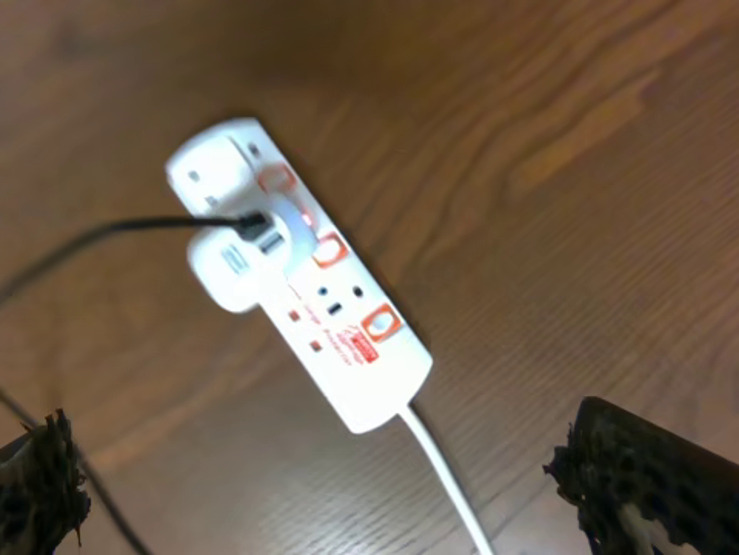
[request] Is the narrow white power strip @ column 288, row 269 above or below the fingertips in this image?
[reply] Above
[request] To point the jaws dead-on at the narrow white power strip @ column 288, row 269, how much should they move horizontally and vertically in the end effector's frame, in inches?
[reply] left by 0.4, down by 1.7
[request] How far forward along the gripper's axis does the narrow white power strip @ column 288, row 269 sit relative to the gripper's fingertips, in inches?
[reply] 7.3
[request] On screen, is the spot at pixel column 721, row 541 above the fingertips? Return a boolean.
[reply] False
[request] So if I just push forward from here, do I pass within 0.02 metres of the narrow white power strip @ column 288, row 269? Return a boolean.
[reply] False
